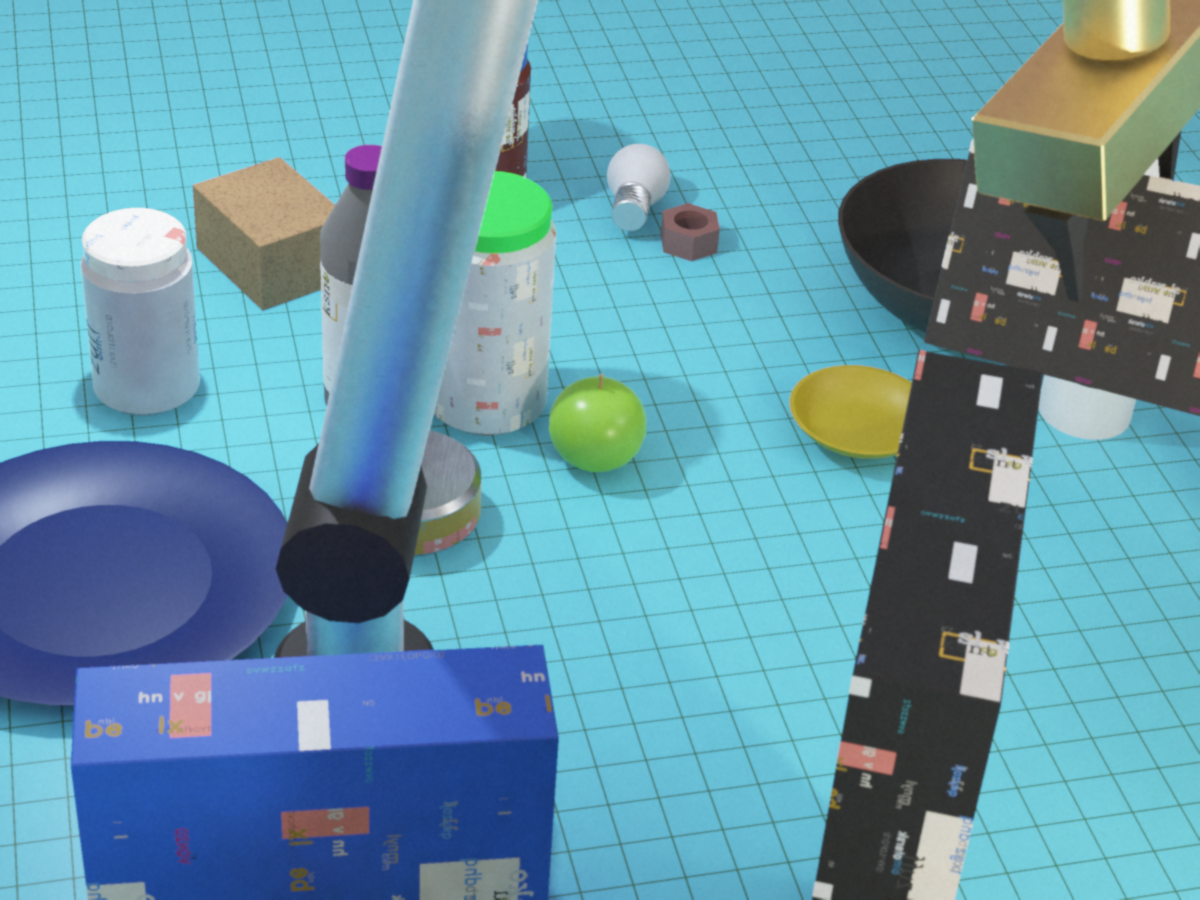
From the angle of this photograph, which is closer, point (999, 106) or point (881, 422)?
point (999, 106)

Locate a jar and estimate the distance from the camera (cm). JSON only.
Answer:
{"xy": [140, 311], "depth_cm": 134.5}

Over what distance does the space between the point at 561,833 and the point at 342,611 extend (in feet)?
0.533

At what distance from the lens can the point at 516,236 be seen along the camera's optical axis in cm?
131.3

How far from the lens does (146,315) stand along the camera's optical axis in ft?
4.422

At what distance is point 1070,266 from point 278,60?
0.946 m

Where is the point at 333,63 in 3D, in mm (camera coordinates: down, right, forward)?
(-303, -209, 1759)

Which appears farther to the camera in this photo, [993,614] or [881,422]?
[881,422]

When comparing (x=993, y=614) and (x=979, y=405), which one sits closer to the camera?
(x=993, y=614)

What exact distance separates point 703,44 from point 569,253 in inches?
12.99

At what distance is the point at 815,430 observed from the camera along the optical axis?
4.664 ft

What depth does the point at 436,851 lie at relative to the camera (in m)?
1.021

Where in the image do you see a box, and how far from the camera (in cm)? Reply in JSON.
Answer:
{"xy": [263, 230], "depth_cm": 147.6}

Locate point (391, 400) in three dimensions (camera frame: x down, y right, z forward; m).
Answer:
(-0.023, -0.098, 1.053)

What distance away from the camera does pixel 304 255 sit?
1.491m

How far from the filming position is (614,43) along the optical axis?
181.0 centimetres

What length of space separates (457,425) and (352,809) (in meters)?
0.439

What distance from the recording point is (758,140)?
1.705 meters

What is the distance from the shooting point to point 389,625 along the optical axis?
115.8 centimetres
